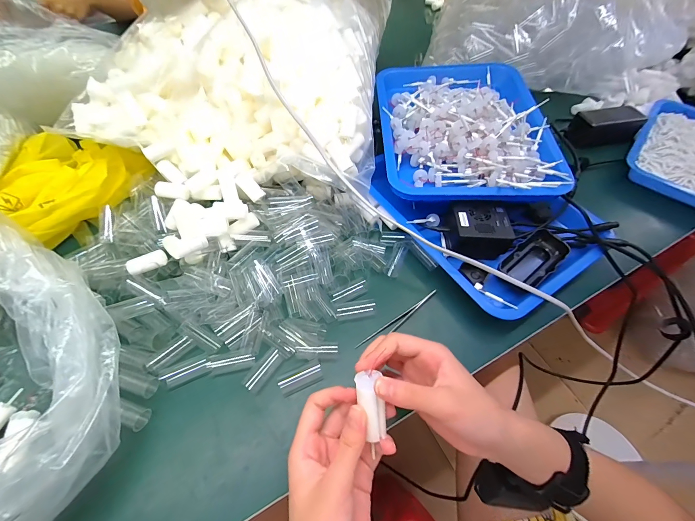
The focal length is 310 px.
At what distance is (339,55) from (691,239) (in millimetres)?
1194

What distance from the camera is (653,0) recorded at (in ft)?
2.269

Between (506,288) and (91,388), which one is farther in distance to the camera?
(506,288)

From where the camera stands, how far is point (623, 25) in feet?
2.267

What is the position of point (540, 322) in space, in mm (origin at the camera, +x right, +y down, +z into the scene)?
(252, 81, 399)

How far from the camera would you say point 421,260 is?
43.4cm

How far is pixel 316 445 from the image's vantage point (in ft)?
0.796

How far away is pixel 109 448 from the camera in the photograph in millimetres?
278

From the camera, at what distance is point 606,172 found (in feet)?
1.867

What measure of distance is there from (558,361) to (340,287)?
1145mm

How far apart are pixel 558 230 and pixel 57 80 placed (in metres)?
0.829

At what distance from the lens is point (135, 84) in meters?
0.410

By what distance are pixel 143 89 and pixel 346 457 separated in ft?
1.649

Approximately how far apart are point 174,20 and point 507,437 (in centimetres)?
60.1

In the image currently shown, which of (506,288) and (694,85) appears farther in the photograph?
(694,85)

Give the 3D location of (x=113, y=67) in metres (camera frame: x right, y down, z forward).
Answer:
(-0.320, -0.263, 0.419)

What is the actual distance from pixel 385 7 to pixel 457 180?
47.9 centimetres

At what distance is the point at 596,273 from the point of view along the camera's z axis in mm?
445

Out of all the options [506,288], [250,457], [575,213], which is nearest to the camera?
[250,457]

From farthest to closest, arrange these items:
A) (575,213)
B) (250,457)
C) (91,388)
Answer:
(575,213), (250,457), (91,388)

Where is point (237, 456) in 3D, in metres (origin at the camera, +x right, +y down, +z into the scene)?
(-0.109, 0.195, 0.305)

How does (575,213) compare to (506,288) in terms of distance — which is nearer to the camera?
(506,288)

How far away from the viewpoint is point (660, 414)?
1.061 meters
